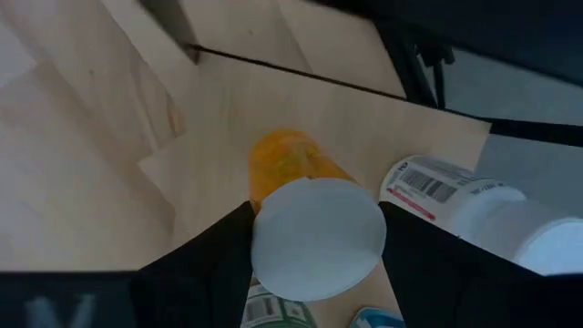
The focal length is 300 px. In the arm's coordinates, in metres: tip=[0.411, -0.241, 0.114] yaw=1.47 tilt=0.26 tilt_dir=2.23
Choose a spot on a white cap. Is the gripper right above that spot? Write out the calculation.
White cap: at (318, 239)
Where the gripper would land: (320, 218)
Offset right in the image: about -0.006 m
Offset up in the image: about 0.000 m
Image right, in the arm's axes = (cos(yaw), sin(yaw)) = (cos(1.47), sin(1.47)) = (0.101, 0.995)
Image up, in the arm's axes = (-sin(yaw), cos(yaw)) = (-0.995, 0.101)
Move = offset right * image right + offset up * image up = -0.006 * (0.101, 0.995) + 0.000 * (-0.995, 0.101) = (-0.001, -0.006) m
Goal = tip + move = (0.411, -0.241) + (-0.001, -0.006) = (0.410, -0.247) m
Length of the move = sqrt((-0.001)^2 + (-0.006)^2) = 0.006 m
Lined up (within 0.02 m)? 0.006 < 0.02, so yes
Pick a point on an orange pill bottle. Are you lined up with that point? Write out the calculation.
Orange pill bottle: at (290, 166)
Where the gripper would land: (320, 218)
Offset right in the image: about -0.011 m
Offset up in the image: about 0.019 m
Image right, in the arm's axes = (cos(yaw), sin(yaw)) = (cos(1.47), sin(1.47)) = (0.101, 0.995)
Image up, in the arm's axes = (-sin(yaw), cos(yaw)) = (-0.995, 0.101)
Move = offset right * image right + offset up * image up = -0.011 * (0.101, 0.995) + 0.019 * (-0.995, 0.101) = (-0.020, -0.009) m
Goal = tip + move = (0.411, -0.241) + (-0.020, -0.009) = (0.391, -0.250) m
Length of the move = sqrt((-0.020)^2 + (-0.009)^2) = 0.022 m
Lined up (within 0.02 m)? 0.022 >= 0.02, so no
